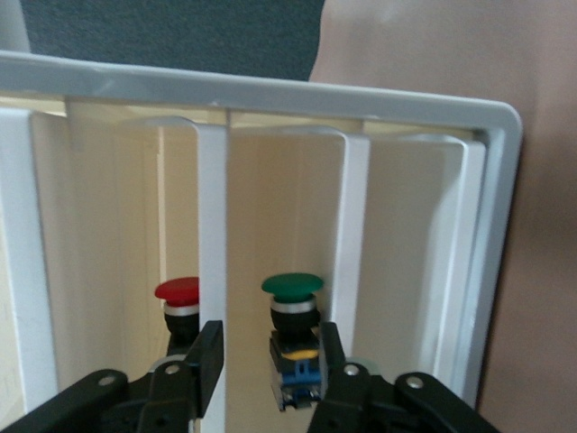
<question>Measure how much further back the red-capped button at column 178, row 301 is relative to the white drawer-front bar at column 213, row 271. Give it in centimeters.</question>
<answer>6.5 cm</answer>
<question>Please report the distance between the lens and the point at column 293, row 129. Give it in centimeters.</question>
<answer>16.9 cm</answer>
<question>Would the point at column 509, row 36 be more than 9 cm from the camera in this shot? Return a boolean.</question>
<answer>True</answer>
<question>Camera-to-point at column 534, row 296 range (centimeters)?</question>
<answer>17.4 cm</answer>
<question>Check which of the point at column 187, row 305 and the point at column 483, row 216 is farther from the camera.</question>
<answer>The point at column 187, row 305</answer>
